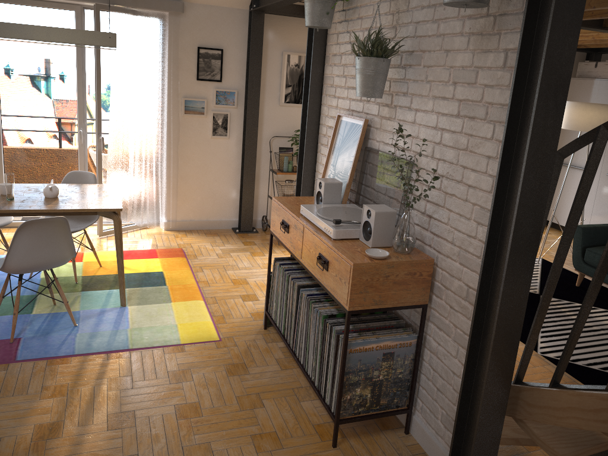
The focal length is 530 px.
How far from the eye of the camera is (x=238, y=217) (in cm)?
595

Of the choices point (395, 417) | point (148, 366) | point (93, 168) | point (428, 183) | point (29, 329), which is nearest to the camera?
point (428, 183)

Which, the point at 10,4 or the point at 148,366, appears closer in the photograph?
the point at 148,366

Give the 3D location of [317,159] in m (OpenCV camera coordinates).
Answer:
(0.10, -0.35, 3.96)

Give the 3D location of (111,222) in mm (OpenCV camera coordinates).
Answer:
(-1985, 173, 5435)

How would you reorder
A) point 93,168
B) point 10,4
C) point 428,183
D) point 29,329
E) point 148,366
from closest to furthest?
point 428,183 < point 148,366 < point 29,329 < point 10,4 < point 93,168

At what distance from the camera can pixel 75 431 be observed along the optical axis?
8.35ft

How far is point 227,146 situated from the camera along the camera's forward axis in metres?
5.75

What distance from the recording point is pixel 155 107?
212 inches

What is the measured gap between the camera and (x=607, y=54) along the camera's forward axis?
274 inches

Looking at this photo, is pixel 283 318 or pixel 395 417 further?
pixel 283 318

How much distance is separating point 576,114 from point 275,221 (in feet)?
11.6

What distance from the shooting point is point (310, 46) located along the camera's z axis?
388 centimetres

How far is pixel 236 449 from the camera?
2.52m

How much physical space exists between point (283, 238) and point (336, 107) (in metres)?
1.01

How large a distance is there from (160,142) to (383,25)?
3.13m

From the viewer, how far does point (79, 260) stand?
4.65 meters

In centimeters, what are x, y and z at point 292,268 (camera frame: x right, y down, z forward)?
(-7, 40, 334)

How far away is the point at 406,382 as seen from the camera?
8.72 feet

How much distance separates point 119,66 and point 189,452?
12.5 feet

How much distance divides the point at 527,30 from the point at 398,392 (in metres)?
1.78

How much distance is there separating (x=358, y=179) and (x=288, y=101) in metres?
2.88

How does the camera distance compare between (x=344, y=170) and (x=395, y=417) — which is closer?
(x=395, y=417)
